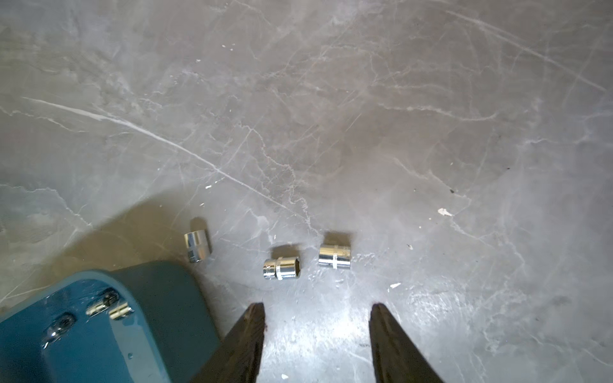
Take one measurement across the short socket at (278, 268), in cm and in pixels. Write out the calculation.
True size ≈ 3.2 cm
Edges: (262, 269), (299, 267)
Apparent size = √((299 - 262)² + (269 - 267)²) = 37 px
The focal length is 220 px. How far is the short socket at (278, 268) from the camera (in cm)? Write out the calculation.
Depth = focal length × true size / apparent size = 220 × 3.2 / 37 = 19.0 cm
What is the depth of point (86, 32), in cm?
24.2
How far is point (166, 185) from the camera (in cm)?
22.1
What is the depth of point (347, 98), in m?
0.185
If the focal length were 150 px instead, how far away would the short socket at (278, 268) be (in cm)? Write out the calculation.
Depth = focal length × true size / apparent size = 150 × 3.2 / 37 = 13.0 cm
